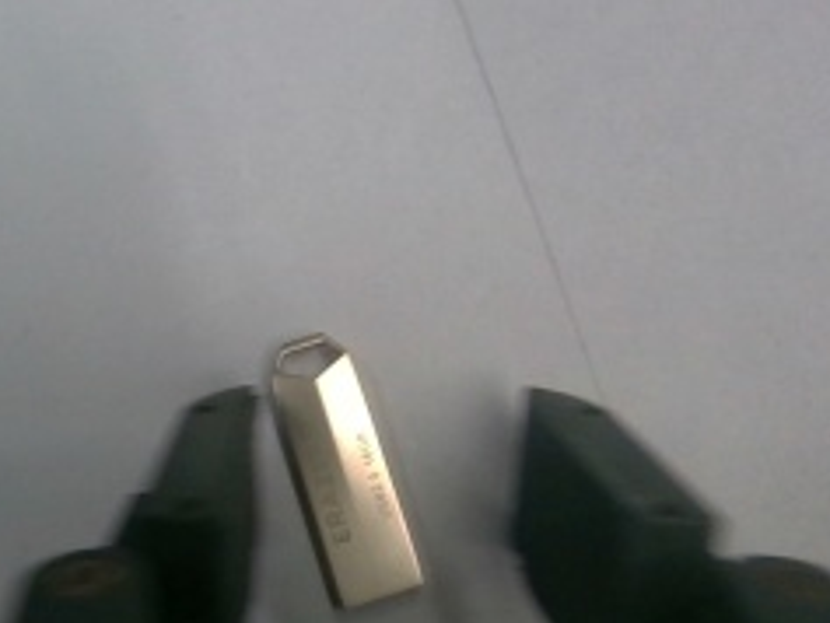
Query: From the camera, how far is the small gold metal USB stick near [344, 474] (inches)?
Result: ~4.3 in
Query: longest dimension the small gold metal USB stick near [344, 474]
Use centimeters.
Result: ~3.9 cm
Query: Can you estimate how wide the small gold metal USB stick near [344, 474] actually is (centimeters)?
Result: ~1.3 cm
